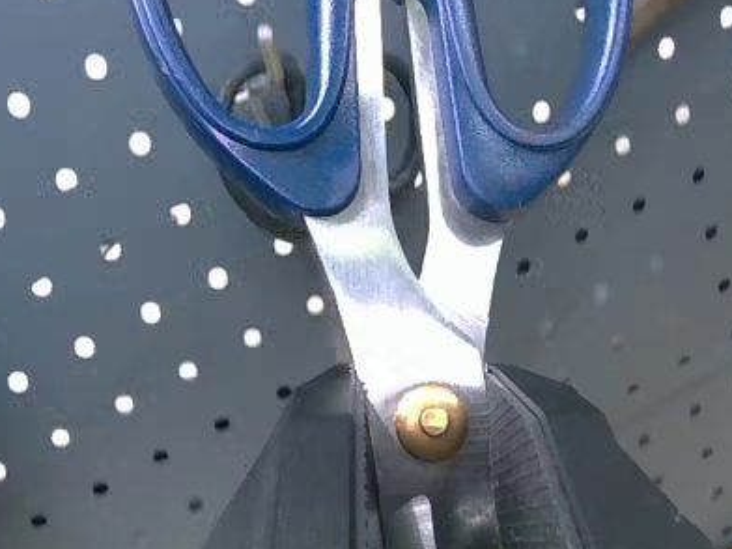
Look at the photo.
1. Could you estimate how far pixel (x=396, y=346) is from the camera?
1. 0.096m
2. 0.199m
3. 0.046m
1. 0.096m
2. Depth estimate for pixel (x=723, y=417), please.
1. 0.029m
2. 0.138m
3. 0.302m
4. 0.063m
3. 0.302m
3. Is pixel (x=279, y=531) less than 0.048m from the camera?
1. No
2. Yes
1. No
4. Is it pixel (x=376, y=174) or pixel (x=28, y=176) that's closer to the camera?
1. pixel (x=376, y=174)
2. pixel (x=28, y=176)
1. pixel (x=376, y=174)
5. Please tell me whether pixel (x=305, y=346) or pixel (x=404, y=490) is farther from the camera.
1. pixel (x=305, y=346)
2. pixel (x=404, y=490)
1. pixel (x=305, y=346)
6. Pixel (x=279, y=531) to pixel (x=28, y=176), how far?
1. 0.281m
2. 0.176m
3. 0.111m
2. 0.176m
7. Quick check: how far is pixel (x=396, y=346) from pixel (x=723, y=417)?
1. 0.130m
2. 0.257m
2. 0.257m
